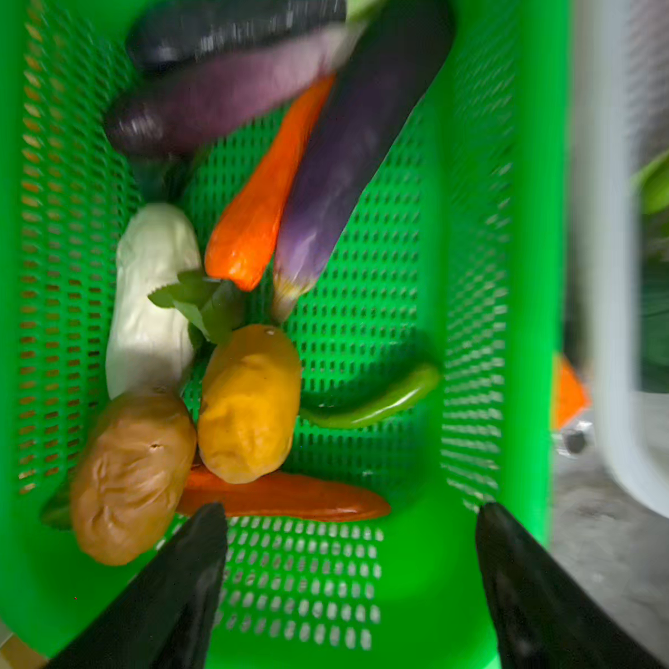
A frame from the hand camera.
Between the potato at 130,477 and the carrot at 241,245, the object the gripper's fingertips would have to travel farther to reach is the carrot.
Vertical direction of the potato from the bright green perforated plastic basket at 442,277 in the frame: down
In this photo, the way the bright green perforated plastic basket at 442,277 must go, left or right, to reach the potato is left.
